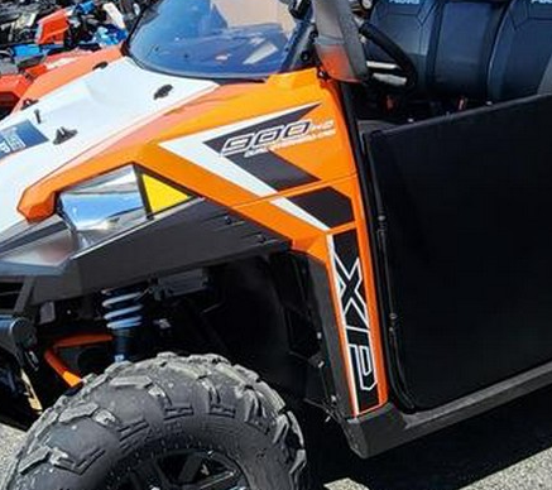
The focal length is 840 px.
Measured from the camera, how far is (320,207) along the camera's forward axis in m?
2.22

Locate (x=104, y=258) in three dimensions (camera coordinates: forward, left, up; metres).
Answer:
(2.10, 0.41, -0.03)

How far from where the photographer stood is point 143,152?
2106 mm

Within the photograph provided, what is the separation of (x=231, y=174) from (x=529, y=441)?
1628mm

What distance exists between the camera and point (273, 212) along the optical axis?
2.18m

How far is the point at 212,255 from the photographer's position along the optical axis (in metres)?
2.18

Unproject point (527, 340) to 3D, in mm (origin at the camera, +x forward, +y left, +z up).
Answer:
(2620, -789, -301)

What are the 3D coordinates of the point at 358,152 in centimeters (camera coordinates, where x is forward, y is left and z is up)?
(224, -22, 25)

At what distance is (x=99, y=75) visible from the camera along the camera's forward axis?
2974 millimetres

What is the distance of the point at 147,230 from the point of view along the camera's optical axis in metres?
2.12

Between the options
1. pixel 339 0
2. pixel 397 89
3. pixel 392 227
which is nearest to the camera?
pixel 339 0

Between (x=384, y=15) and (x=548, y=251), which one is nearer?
(x=548, y=251)

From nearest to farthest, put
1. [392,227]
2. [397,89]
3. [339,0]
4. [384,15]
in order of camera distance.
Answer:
[339,0], [392,227], [397,89], [384,15]

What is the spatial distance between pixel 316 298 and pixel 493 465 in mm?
1102

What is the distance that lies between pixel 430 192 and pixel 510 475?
3.75 feet

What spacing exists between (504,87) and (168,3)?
4.17ft

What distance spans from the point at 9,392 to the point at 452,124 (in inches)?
56.8

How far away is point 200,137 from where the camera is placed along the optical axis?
2.12 meters

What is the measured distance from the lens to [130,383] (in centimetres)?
217

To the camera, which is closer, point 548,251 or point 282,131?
point 282,131

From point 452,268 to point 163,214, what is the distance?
846 millimetres

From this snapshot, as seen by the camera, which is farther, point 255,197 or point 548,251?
point 548,251

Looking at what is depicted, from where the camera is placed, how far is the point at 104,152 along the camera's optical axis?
85.7 inches
